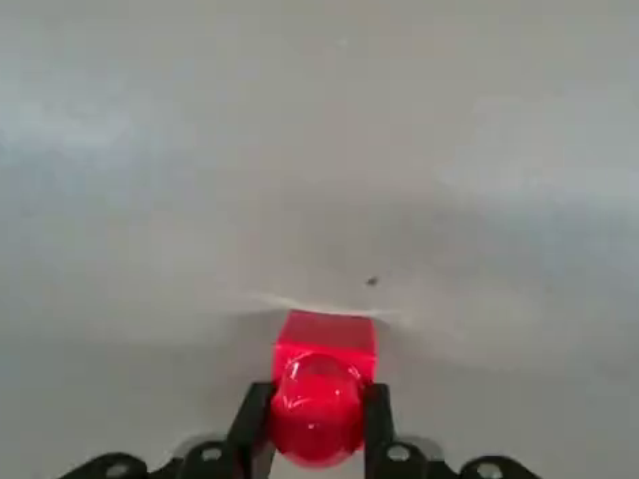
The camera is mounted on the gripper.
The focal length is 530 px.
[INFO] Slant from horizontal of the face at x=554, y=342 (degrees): 0
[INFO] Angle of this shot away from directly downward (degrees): 5
